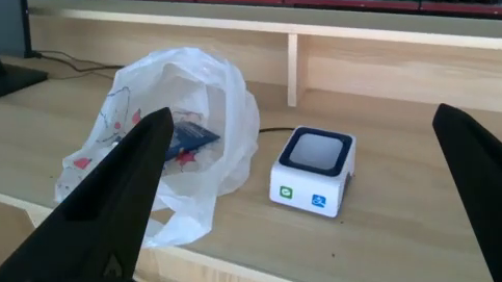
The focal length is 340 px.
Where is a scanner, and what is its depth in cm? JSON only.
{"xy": [312, 170], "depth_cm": 41.6}
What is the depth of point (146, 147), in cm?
10.2
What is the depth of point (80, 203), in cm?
8.0
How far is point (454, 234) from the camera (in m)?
0.388
